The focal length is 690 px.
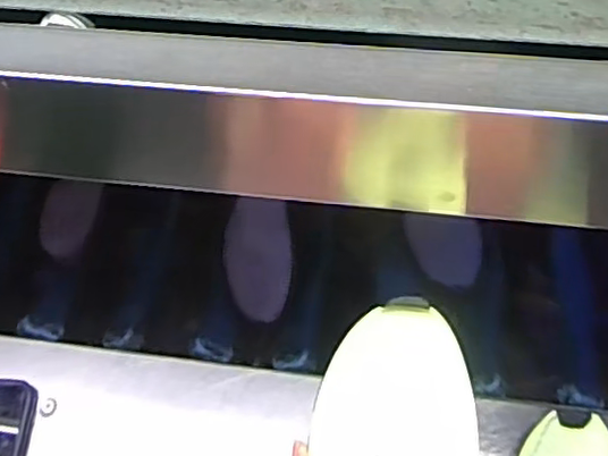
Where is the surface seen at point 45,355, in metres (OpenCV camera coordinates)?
(-0.264, 0.123, 0.730)

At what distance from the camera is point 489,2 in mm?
387

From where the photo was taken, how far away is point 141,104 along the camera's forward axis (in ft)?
2.47

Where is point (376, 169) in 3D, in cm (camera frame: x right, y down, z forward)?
(5.9, -5.2, 57.6)

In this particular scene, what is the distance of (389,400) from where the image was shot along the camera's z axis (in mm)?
455

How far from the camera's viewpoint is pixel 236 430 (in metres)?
0.71

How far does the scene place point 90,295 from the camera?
817 mm

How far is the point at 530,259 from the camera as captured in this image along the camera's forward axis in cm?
91.1

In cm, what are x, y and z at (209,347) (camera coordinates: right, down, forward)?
(-10.5, 12.3, 78.7)

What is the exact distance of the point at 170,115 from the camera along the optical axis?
76.5 centimetres

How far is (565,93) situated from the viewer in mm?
343

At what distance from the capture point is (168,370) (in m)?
0.73
